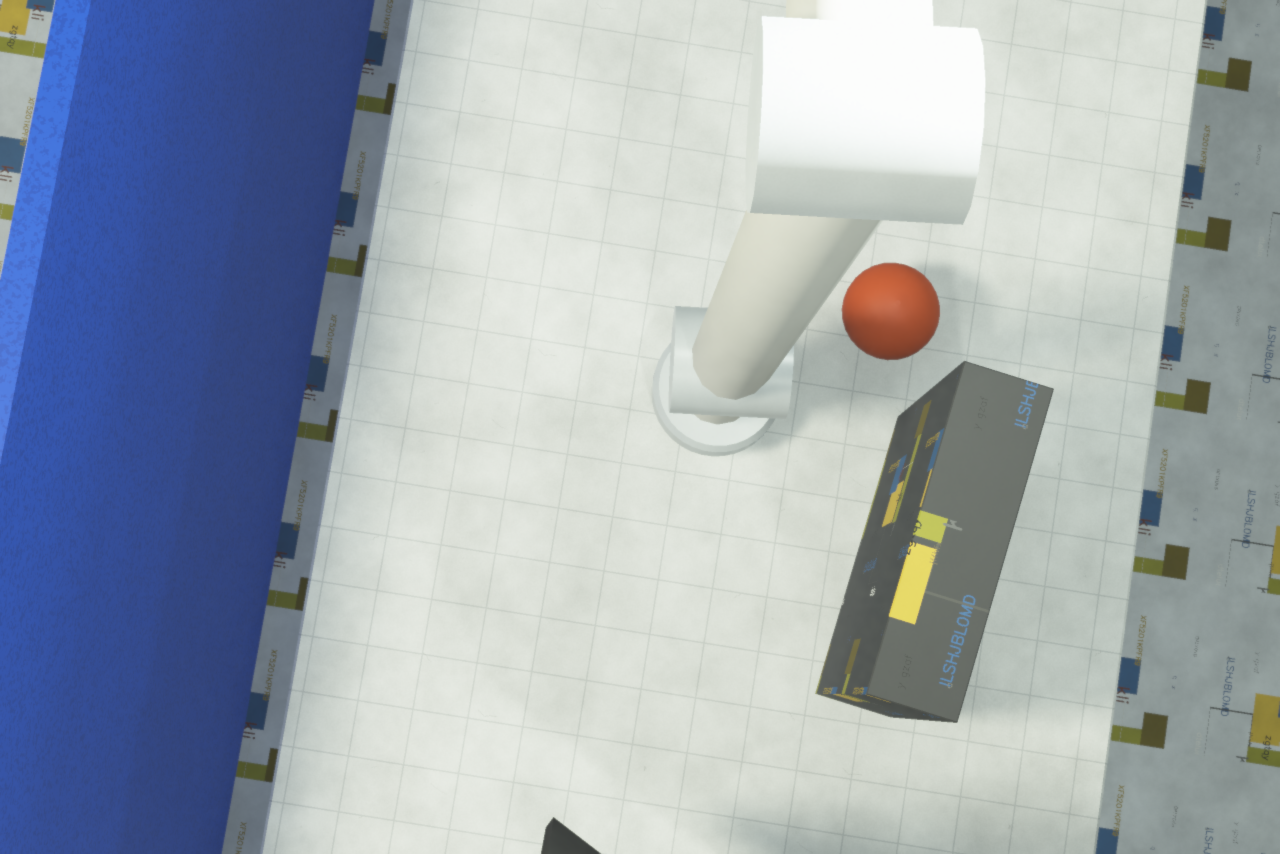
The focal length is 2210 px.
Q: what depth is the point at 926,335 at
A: 1.49 m
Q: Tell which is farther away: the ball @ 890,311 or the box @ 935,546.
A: the ball
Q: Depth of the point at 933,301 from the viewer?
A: 1.48 m
